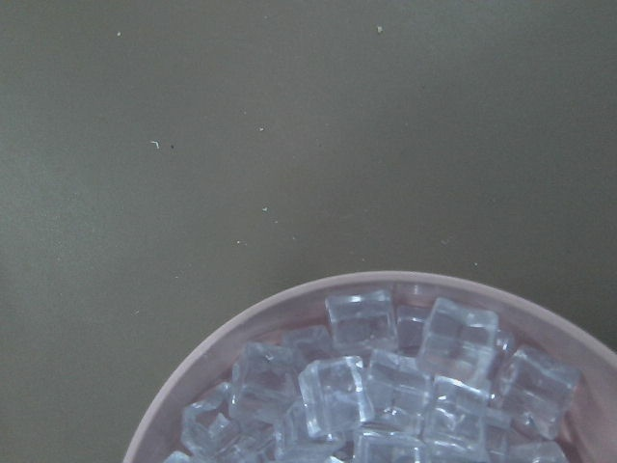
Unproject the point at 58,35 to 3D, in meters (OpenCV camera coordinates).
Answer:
(-0.175, -0.139, 0.312)

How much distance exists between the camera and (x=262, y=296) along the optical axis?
258mm

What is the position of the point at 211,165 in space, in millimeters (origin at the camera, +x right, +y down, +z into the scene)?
(-60, -42, 276)

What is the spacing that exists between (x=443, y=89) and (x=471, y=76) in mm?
17

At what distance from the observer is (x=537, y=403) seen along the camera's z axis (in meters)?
0.166

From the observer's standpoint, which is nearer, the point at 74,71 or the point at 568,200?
the point at 568,200

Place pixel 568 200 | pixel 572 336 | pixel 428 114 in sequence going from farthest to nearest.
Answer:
pixel 428 114, pixel 568 200, pixel 572 336

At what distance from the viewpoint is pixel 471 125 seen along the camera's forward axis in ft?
0.818

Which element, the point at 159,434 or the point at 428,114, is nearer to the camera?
the point at 159,434

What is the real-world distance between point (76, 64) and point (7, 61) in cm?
5.8

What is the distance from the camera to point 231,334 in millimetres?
166

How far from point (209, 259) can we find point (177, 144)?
0.253ft

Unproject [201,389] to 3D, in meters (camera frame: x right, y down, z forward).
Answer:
(-0.042, 0.060, 0.174)

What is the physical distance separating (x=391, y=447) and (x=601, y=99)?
0.209m

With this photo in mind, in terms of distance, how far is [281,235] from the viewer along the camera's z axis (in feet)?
0.856

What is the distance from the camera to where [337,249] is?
0.833ft

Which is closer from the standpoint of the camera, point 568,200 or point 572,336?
point 572,336

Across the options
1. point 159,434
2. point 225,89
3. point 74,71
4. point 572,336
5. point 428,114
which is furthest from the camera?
point 74,71

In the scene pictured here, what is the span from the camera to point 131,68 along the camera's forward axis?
0.296 meters

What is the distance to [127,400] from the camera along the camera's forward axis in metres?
0.264

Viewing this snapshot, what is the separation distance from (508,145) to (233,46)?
176mm

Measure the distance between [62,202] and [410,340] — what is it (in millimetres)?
241

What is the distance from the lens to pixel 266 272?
0.259 m
